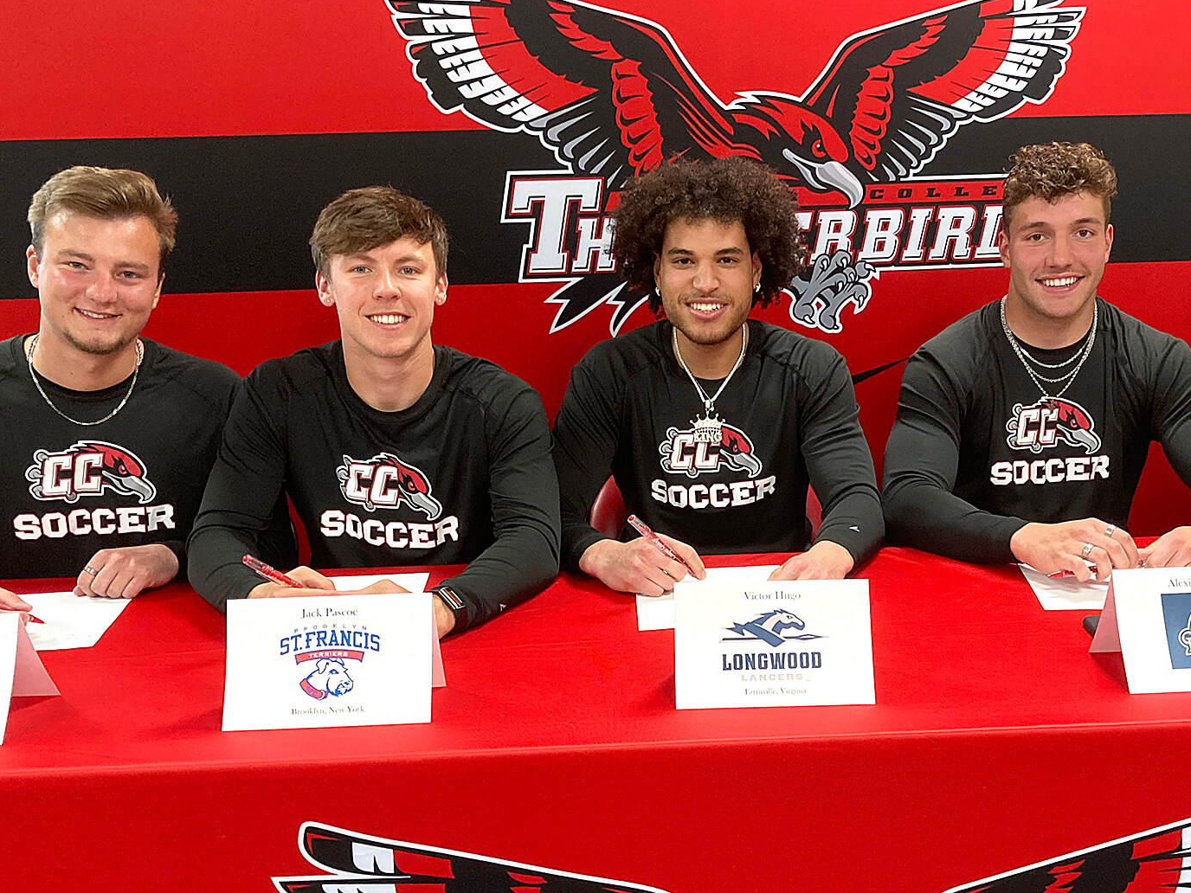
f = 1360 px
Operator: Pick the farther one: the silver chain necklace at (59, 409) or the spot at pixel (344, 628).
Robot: My answer is the silver chain necklace at (59, 409).
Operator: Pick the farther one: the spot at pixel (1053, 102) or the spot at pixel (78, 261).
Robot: My answer is the spot at pixel (1053, 102).
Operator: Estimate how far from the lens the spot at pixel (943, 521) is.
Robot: The spot at pixel (943, 521) sits about 166 centimeters away.
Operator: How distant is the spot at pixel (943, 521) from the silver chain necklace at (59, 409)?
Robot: Close to 114 centimeters.
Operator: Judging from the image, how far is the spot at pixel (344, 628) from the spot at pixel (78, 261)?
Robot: I get 81 centimeters.
